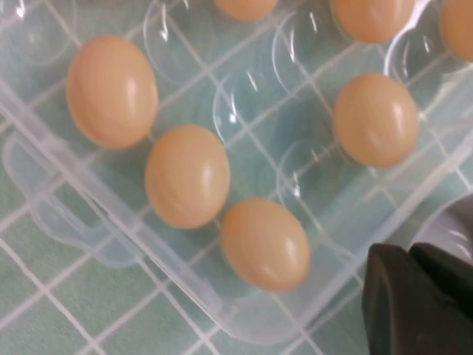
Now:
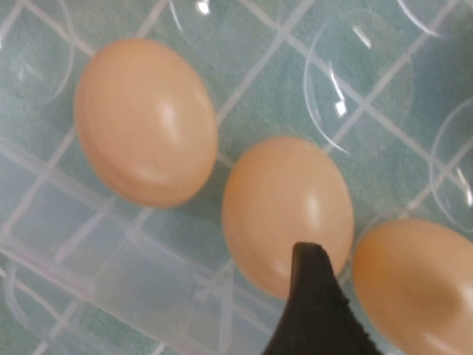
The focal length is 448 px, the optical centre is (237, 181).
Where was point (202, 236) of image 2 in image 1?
[121, 188]
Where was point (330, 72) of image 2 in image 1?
[230, 102]
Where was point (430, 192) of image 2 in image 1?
[276, 194]
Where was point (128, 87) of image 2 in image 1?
[114, 62]
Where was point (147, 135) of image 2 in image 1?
[118, 92]
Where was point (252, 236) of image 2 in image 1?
[165, 172]
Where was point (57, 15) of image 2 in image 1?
[64, 15]
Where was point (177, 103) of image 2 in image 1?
[140, 81]
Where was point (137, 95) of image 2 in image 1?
[118, 68]
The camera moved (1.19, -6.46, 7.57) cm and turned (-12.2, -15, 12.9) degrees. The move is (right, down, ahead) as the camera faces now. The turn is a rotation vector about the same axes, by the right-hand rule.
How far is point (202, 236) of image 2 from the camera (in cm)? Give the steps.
Match in image 1: (121, 188)
Lens distortion: small
Corrected for the turn = (121, 188) rotated by (12.2, 15, -12.9) degrees = (233, 105)
Disparity in y = 105 - 236 = -131 px
Pixels from centre = 105 - 181 = -76 px
Depth = (focal length * move down - pixels from centre * move ahead) / disparity = (448 * (-6.46) - (-76) * 7.57) / (-131) = (-2894.08 - (-575.32)) / (-131) = -2318.76 / (-131) = 17.7 cm
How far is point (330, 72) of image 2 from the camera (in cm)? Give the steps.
Match in image 1: (230, 102)
Lens distortion: small
Corrected for the turn = (230, 102) rotated by (12.2, 15, -12.9) degrees = (321, -15)
Disparity in y = -15 - 72 = -87 px
Pixels from centre = -15 - 181 = -196 px
Depth = (focal length * move down - pixels from centre * move ahead) / disparity = (448 * (-6.46) - (-196) * 7.57) / (-87) = (-2894.08 - (-1483.72)) / (-87) = -1410.36 / (-87) = 16.2 cm
